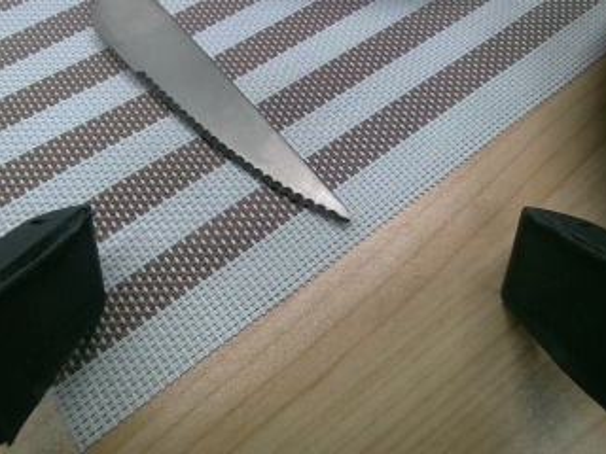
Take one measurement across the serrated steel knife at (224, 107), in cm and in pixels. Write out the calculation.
Actual span ~ 1.8 cm
Edge pixels: (198, 133), (242, 92)
Span in pixels = sqrt((242 - 198)**2 + (133 - 92)**2) = 60 px
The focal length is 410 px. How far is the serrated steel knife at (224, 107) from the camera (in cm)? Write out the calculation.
Distance = focal length * actual span / span in pixels = 410 * 1.8 / 60 = 12.3 cm
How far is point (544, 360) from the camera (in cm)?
9.0
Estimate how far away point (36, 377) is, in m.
0.063
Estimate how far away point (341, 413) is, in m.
0.086
